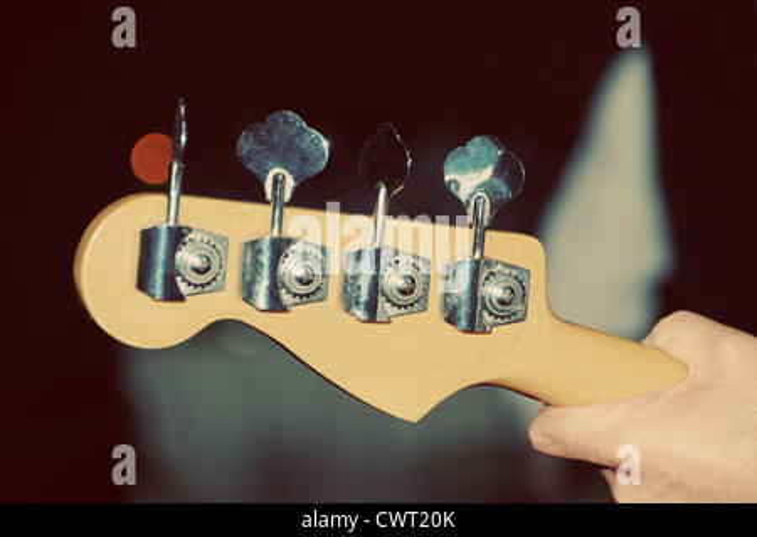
How wide must the gripper open to fit around the bass guitar headstock @ 357,280?
about 10.2 centimeters

How long would the wooden headstock @ 362,345 be if I held it up to a ruler?
about 25.5 centimeters

How long do you think the bass guitar headstock @ 357,280 is?
about 24.3 centimeters

Measure the wooden headstock @ 362,345 to the bass guitar headstock @ 357,280, straight line.
about 3.3 centimeters

